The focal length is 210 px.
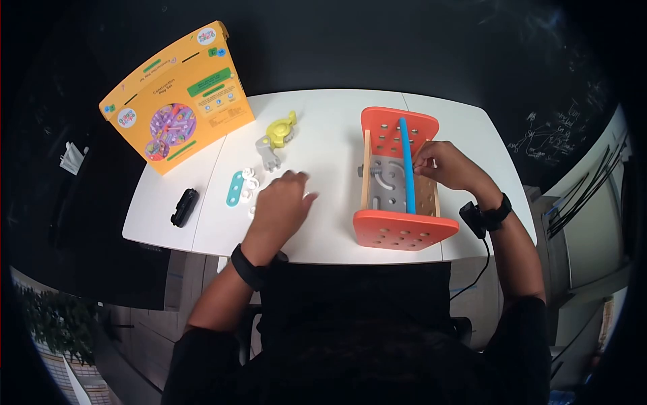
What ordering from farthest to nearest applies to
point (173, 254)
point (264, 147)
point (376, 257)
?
point (173, 254) → point (264, 147) → point (376, 257)

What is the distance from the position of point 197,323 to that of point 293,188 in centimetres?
29.4

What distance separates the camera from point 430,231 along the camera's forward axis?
29.9 centimetres

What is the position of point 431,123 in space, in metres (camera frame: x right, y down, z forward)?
(0.236, -0.181, 0.369)

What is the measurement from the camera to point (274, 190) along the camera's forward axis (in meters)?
0.322

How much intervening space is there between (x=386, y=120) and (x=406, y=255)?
288 mm

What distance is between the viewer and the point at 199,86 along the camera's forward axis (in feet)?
1.352

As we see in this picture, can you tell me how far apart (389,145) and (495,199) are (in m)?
0.282

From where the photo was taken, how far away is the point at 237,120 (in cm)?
57.5

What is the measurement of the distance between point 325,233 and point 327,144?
0.252 metres

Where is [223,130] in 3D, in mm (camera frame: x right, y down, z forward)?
(-311, -249, 578)

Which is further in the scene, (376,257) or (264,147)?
(264,147)

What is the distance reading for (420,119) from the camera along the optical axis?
0.372 m

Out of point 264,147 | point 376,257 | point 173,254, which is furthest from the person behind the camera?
point 173,254

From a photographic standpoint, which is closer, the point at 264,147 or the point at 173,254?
the point at 264,147

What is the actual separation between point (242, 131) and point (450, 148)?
571 mm

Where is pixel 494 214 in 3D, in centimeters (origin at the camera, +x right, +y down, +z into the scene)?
(27.3, 1.0, 24.1)

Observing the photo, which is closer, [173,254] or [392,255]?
[392,255]

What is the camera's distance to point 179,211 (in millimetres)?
476

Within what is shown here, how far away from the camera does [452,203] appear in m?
0.444

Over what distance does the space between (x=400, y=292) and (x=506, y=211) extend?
10.91 inches

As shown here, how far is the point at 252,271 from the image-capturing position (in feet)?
0.946

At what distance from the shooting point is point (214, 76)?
0.413 m
